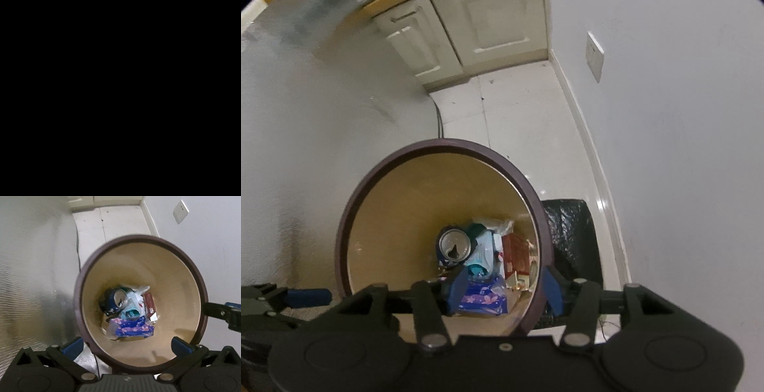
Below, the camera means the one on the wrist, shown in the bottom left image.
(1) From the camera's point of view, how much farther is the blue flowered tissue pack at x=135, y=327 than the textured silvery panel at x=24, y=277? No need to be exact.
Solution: 0.16 m
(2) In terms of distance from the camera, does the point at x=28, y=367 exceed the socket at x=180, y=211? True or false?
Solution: False
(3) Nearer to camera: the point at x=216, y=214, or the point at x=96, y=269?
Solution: The point at x=96, y=269
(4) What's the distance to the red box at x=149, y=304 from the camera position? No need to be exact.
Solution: 0.42 m
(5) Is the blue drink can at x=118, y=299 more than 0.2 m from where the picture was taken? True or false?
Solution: True
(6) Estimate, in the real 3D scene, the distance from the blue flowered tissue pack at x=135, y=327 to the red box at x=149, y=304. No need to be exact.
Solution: 0.10 m
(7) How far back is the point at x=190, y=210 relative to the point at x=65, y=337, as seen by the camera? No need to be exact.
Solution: 0.10 m
